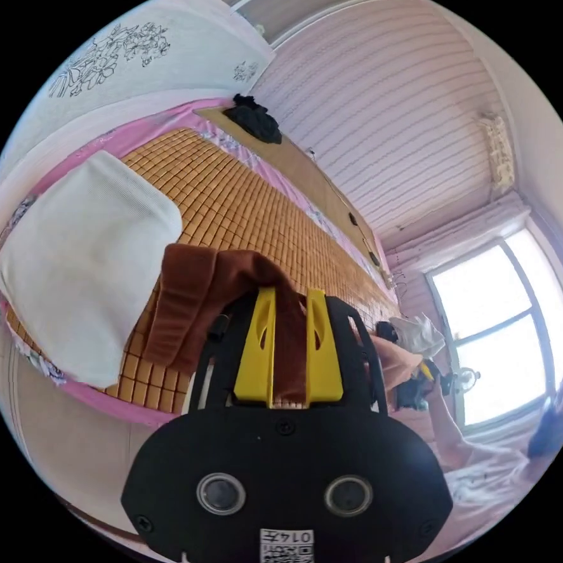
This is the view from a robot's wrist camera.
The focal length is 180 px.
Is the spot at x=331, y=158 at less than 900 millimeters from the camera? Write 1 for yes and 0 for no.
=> 0
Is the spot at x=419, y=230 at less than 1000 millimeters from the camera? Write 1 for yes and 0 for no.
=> 0
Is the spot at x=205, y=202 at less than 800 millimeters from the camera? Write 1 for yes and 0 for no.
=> 1
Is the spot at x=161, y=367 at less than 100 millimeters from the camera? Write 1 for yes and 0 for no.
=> 0
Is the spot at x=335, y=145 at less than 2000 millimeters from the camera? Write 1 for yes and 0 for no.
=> 1
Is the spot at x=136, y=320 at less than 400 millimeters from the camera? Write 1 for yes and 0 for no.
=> 1
